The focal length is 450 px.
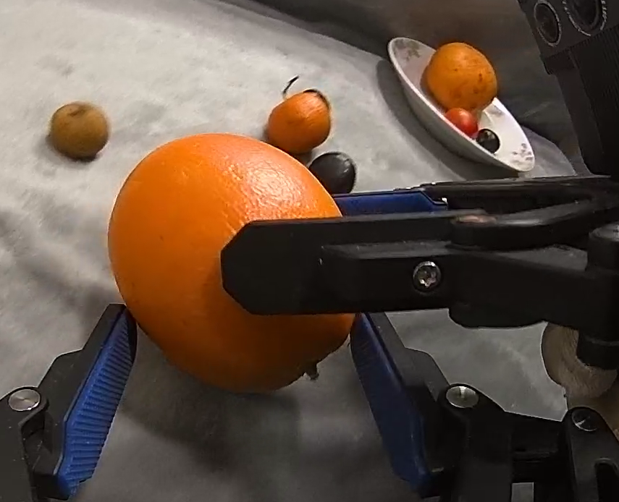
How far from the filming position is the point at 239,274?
0.292 feet

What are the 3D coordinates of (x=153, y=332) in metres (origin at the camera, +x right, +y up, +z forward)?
(-0.038, -0.021, 0.104)

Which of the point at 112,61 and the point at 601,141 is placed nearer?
the point at 601,141

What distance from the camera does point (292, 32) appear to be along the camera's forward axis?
0.353 m

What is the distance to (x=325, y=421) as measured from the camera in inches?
6.51

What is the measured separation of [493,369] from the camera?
0.767 ft

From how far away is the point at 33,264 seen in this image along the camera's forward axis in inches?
5.41

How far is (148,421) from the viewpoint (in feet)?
0.435

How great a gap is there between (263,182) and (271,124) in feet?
0.486

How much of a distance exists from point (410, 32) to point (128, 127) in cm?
32.0

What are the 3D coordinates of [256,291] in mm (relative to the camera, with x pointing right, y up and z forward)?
(-10, -8, 89)

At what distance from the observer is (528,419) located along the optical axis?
0.080m

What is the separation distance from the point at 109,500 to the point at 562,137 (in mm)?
686

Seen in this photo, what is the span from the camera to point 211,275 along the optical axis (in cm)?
9.6

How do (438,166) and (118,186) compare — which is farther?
(438,166)

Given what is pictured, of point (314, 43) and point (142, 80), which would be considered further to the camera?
point (314, 43)

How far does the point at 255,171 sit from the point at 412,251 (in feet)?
0.154

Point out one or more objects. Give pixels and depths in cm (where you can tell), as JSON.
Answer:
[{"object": "cherry tomato", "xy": [463, 119]}, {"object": "large orange", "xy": [197, 236], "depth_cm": 9.6}, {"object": "white plate", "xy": [420, 101], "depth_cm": 33.1}]
